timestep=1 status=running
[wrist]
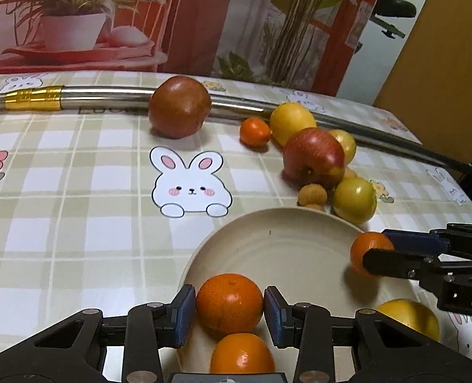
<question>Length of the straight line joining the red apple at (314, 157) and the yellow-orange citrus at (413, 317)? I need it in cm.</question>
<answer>About 16.5 cm.</answer>
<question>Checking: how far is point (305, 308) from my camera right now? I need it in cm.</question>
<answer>10.0 cm, roughly.</answer>
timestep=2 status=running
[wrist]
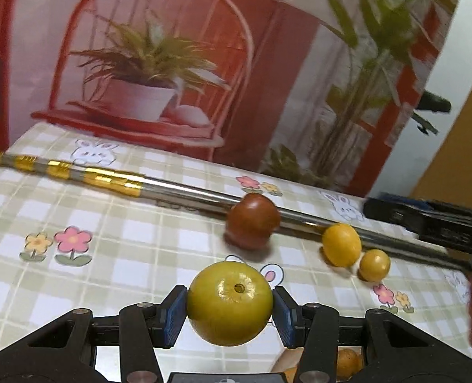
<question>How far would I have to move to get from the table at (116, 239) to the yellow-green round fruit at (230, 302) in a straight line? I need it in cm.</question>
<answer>They're about 21.2 cm apart.</answer>
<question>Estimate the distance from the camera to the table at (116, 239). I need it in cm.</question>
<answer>Estimated at 29.1 cm.</answer>
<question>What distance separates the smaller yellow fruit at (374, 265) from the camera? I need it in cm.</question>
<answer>It's 35.2 cm away.</answer>
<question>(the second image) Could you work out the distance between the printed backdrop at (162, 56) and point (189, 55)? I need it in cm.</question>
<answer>5.4 cm or so.</answer>
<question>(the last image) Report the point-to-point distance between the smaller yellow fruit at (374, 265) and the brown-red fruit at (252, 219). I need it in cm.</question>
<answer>18.2 cm</answer>
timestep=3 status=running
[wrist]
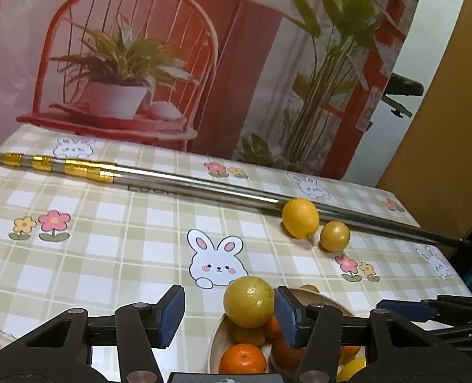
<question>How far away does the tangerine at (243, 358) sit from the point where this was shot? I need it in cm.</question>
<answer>About 20.5 cm.</answer>
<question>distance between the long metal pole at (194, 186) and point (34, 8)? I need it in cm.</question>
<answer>53.2 cm</answer>
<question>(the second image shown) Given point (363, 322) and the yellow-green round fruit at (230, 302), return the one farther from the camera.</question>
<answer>My answer is the yellow-green round fruit at (230, 302).</answer>
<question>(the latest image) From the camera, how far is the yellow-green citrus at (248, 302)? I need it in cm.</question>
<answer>About 22.1 cm from the camera.</answer>
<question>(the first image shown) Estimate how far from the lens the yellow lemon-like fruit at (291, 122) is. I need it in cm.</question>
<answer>Roughly 31.4 cm.</answer>
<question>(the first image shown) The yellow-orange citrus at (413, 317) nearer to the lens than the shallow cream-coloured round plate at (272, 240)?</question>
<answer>Yes</answer>
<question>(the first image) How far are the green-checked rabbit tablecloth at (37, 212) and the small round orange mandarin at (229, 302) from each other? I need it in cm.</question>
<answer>That's roughly 16.4 cm.</answer>
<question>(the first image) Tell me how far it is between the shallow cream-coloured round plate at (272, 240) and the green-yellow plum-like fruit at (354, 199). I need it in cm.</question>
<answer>Approximately 9.5 cm.</answer>
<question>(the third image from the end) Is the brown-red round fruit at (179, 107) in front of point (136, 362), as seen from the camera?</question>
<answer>No</answer>
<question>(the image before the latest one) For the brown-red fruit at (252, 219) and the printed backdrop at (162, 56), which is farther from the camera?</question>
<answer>It would be the printed backdrop.</answer>
